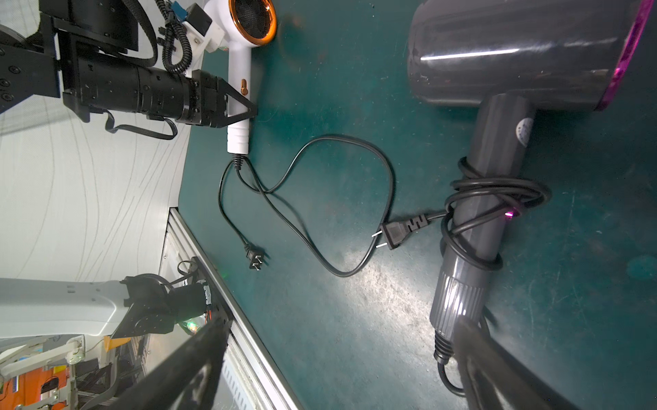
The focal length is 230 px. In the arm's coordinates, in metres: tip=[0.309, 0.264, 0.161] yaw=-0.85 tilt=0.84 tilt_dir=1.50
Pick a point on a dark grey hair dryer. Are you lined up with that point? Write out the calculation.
Dark grey hair dryer: pixel (505, 53)
Going straight down, the gripper lands at: (439, 272)
Error right in the image ≈ 0.059 m
Error up in the image ≈ 0.136 m
Image right, in the arm's axes = (cos(yaw), sin(yaw)) = (cos(-0.85), sin(-0.85)) = (0.660, -0.751)
Image up, in the arm's axes = (-sin(yaw), cos(yaw)) = (0.751, 0.660)
Move = error right · image right + error up · image up = 0.059 · (0.660, -0.751) + 0.136 · (0.751, 0.660) = (0.141, 0.045) m
Target = tip + move = (0.309, 0.264) + (0.141, 0.045) = (0.450, 0.309) m
Length of the move = √(0.141² + 0.045²) = 0.148 m
Lined up (within 0.02 m)? 0.148 ≥ 0.02, so no
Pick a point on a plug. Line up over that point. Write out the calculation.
Plug: pixel (255, 260)
Going straight down, the gripper lands at: (439, 272)
Error right in the image ≈ -0.285 m
Error up in the image ≈ -0.016 m (as if seen from straight overhead; perspective puts the point's pixel above the landing spot)
Image right, in the arm's axes = (cos(yaw), sin(yaw)) = (cos(-0.85), sin(-0.85)) = (0.660, -0.751)
Image up, in the arm's axes = (-sin(yaw), cos(yaw)) = (0.751, 0.660)
Move = error right · image right + error up · image up = -0.285 · (0.660, -0.751) + (-0.016) · (0.751, 0.660) = (-0.200, 0.203) m
Target = tip + move = (0.309, 0.264) + (-0.200, 0.203) = (0.109, 0.467) m
Length of the move = √((-0.200)² + 0.203²) = 0.285 m
Lined up before the move (within 0.02 m)? 0.285 ≥ 0.02, so no
